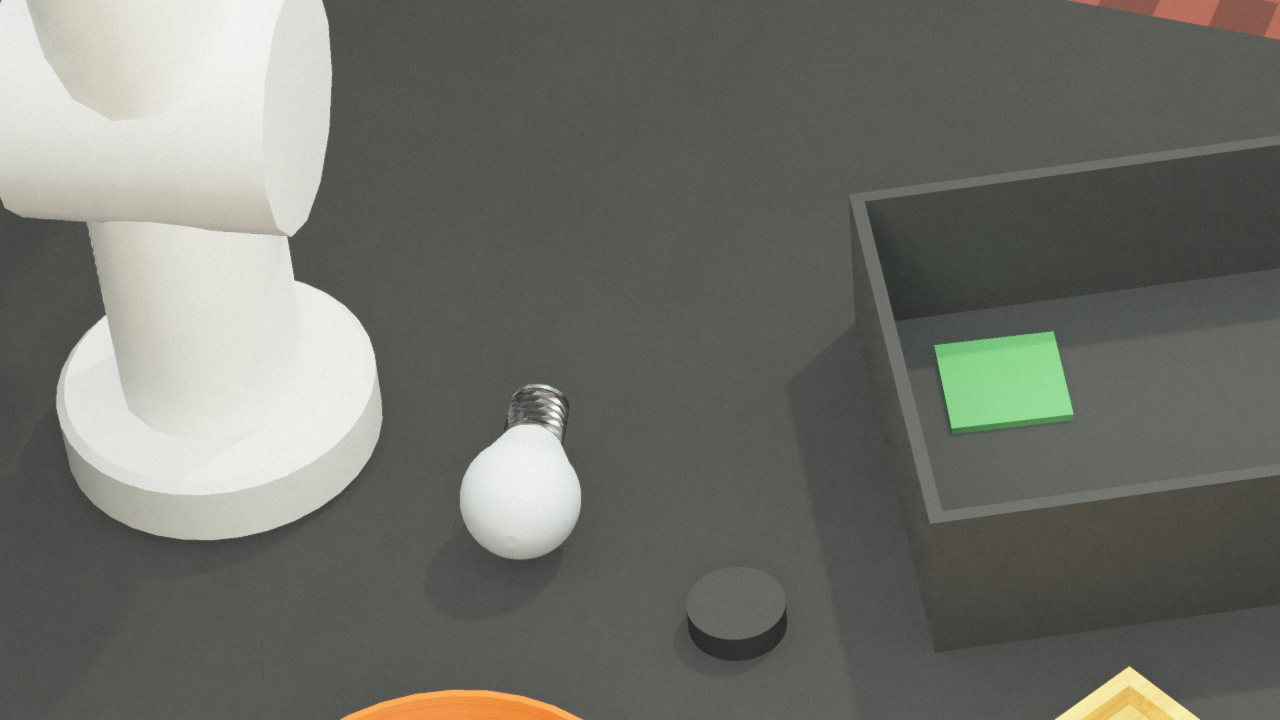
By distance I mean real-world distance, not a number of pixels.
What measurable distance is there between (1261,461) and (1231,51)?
0.273 metres

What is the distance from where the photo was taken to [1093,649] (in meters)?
1.768

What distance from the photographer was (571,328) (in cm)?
192.8

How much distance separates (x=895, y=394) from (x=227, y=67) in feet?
1.001

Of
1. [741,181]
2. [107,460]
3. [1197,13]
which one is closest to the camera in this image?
[107,460]

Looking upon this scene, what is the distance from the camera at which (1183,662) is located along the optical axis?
5.773ft

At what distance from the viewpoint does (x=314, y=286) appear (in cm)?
196.0

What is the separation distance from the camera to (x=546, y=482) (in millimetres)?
1796

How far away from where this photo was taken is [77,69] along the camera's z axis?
5.574 ft

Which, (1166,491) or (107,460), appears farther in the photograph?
(107,460)

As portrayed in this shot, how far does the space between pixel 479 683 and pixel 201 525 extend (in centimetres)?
14.7

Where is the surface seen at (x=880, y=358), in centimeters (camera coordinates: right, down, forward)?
(10.1, -0.1, 182.8)

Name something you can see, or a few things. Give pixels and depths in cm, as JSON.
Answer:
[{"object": "tile", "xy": [1003, 382], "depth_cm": 187.5}, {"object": "cap", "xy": [736, 613], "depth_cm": 177.8}]

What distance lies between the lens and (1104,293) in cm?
191.6

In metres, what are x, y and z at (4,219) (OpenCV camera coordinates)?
(-0.292, -0.065, 2.008)

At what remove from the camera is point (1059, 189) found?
1872 mm

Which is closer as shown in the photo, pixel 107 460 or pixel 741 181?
pixel 107 460

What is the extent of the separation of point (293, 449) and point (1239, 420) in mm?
400
